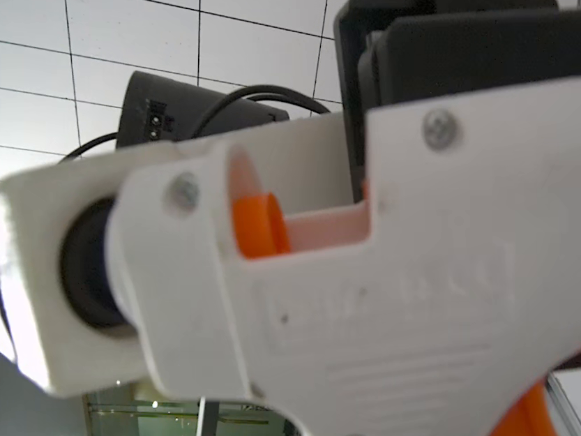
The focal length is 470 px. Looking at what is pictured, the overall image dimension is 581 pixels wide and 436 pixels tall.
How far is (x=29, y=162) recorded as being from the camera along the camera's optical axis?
0.814 m

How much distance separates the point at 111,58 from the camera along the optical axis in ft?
2.426

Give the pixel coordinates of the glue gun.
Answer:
(508, 236)

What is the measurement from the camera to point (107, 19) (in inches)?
28.28

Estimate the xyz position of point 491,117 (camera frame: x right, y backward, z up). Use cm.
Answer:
(2.5, -5.6, 1.2)

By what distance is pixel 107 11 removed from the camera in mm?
714

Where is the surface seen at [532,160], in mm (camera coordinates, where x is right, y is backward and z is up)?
(30, -54, 7)

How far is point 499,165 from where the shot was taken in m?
0.055

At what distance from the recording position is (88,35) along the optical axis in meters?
0.730

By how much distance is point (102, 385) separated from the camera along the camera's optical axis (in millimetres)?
79

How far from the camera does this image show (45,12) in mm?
721
